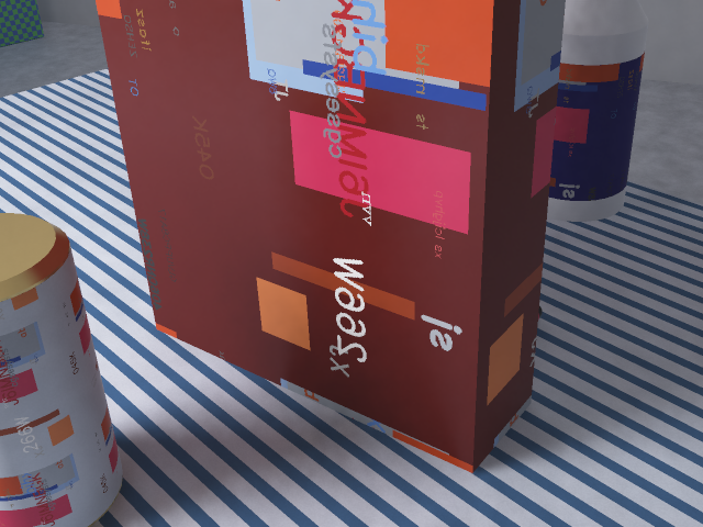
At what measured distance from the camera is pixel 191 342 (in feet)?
1.510

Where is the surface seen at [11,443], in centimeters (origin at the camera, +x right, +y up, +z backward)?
(-12.4, -6.5, -31.4)

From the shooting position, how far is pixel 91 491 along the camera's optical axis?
0.346 metres

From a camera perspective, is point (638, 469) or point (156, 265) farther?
point (156, 265)

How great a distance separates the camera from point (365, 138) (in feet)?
1.073

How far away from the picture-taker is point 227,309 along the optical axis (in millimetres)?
428

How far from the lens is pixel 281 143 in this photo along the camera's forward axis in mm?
355

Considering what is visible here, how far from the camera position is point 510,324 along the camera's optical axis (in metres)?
0.360

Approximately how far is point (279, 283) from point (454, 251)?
0.101 m

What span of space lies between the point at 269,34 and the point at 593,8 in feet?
0.820

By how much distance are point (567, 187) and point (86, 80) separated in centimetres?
51.8

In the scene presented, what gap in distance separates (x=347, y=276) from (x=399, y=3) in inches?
4.71

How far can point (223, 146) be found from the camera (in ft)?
1.236

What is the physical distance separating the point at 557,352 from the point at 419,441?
102 millimetres

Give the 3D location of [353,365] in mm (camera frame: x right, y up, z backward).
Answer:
(1, -46, -389)

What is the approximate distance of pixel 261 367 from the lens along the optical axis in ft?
1.417

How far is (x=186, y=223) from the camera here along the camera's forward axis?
0.417 m

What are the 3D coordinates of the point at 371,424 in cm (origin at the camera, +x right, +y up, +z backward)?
(0.9, -7.4, -40.0)

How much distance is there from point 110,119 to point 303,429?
0.454 metres
